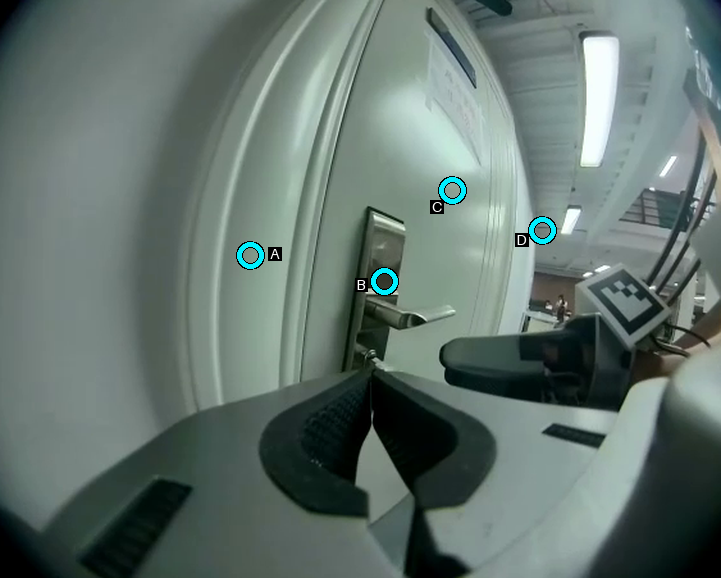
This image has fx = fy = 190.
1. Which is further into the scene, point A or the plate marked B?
The plate marked B
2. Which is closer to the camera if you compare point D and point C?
Point C
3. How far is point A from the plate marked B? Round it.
Approx. 17 cm
